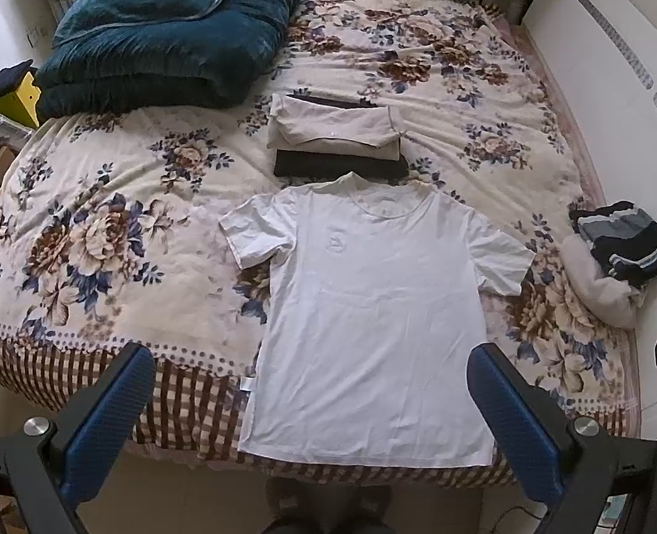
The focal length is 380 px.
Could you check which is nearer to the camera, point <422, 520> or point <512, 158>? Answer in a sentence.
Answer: Of point <422, 520> and point <512, 158>, the lower depth value goes to point <512, 158>.
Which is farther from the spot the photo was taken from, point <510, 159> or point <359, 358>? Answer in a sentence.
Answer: Between point <359, 358> and point <510, 159>, the one that lies farther from the camera is point <510, 159>.
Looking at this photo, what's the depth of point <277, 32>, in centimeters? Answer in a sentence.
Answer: The distance between the lens and point <277, 32> is 96.5 cm.
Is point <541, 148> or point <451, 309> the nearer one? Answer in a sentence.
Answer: Of the two, point <541, 148> and point <451, 309>, the one nearest the camera is point <451, 309>.
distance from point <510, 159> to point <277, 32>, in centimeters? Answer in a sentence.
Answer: A straight line from point <510, 159> to point <277, 32> would be 76.7 cm long.
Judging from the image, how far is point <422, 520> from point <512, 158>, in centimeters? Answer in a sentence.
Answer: The vector from point <422, 520> to point <512, 158> has a length of 121.0 cm.
